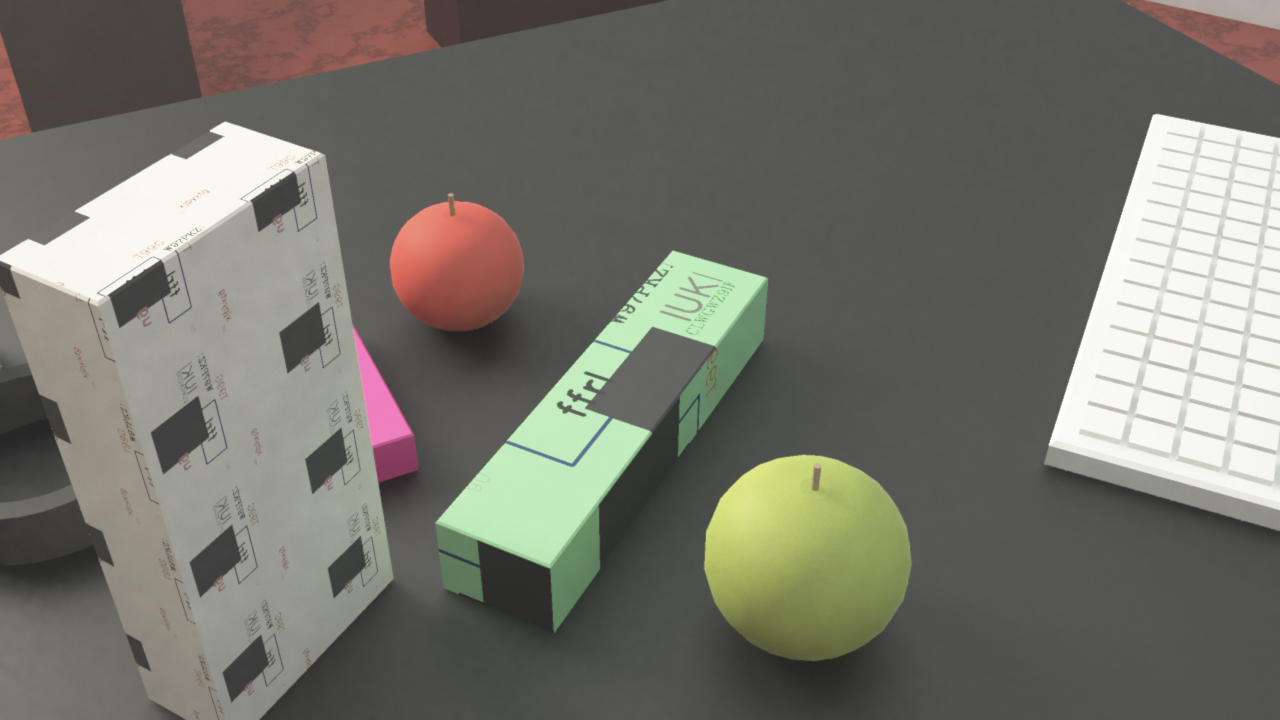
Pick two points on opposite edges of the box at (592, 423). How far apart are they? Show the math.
Real size ≈ 5.6 cm
Edge pixels: (549, 392), (665, 475)
Size in the image = √((665 − 549)² + (475 − 392)²) = 143 px
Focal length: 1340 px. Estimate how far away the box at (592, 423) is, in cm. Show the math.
Distance from the camera = focal length × real size ÷ size in the image = 1340 × 5.6 ÷ 143 = 52.5 cm
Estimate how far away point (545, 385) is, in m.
0.58
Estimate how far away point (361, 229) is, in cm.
67.7
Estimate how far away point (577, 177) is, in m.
0.72
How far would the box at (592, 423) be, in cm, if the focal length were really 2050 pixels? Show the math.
Distance from the camera = focal length × real size ÷ size in the image = 2050 × 5.6 ÷ 143 = 80.3 cm
